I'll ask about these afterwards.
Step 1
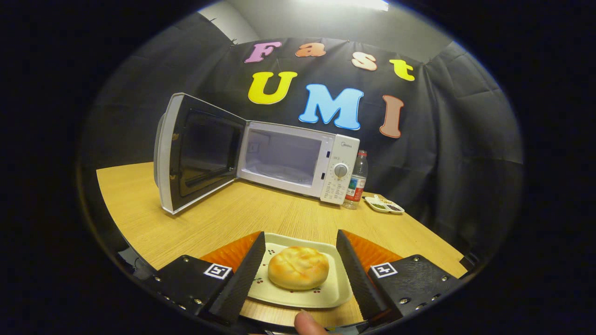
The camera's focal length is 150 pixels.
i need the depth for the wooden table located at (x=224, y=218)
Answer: 260mm.
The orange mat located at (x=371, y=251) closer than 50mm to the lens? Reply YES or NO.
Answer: NO.
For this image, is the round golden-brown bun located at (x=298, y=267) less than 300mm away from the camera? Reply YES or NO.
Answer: YES.
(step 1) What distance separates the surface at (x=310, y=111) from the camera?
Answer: 795mm.
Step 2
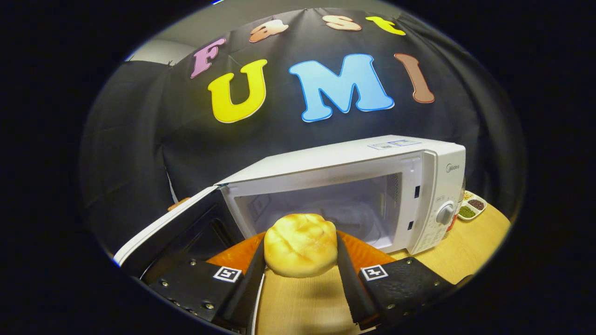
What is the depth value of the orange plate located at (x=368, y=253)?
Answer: 90mm.
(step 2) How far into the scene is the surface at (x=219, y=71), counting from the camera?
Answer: 492mm.
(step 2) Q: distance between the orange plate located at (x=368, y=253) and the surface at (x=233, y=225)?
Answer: 200mm.
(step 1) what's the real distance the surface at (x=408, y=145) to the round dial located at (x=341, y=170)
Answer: 612mm.
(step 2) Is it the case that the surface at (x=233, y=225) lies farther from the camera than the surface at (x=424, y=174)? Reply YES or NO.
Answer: YES.
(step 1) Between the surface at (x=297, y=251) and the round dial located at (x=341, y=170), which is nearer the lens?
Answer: The surface at (x=297, y=251).
